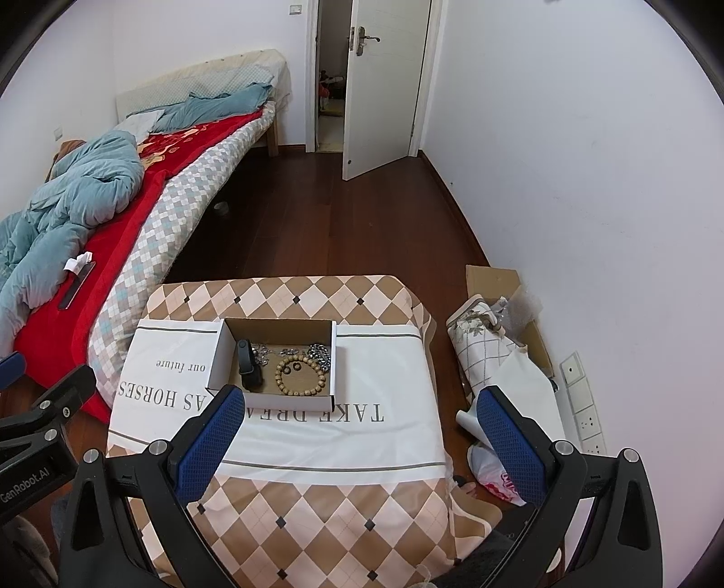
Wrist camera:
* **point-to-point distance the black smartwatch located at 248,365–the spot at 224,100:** 1933 mm
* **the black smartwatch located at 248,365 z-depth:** 381 mm
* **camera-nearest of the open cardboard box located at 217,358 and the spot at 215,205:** the open cardboard box located at 217,358
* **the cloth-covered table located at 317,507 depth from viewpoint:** 306 mm
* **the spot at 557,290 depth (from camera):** 737 mm
